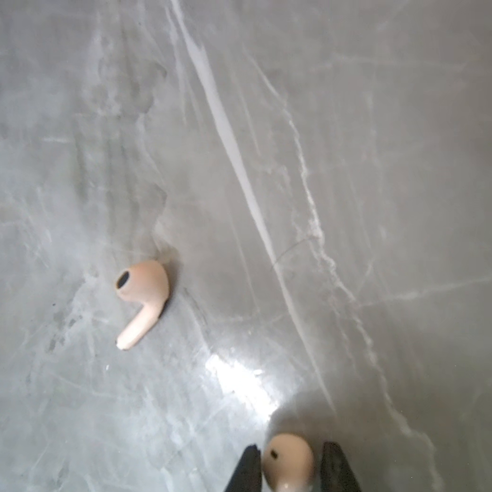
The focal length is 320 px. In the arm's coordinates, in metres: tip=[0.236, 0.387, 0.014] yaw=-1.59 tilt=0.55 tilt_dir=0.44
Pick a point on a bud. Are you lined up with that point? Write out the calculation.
Bud: at (288, 469)
Where the gripper would land: (287, 464)
Offset right in the image ≈ 0.001 m
Offset up in the image ≈ 0.000 m
Image right, in the arm's axes = (cos(yaw), sin(yaw)) = (cos(-1.59), sin(-1.59)) = (-0.019, -1.000)
Image up, in the arm's axes = (-sin(yaw), cos(yaw)) = (1.000, -0.019)
Move = offset right × image right + offset up × image up = 0.001 × (-0.019, -1.000) + 0.000 × (1.000, -0.019) = (0.000, -0.001) m
Target = tip + move = (0.236, 0.387) + (0.000, -0.001) = (0.236, 0.386) m
Distance to move = √(0.000² + (-0.001)²) = 0.001 m
Lined up (within 0.02 m)? 0.001 < 0.02, so yes
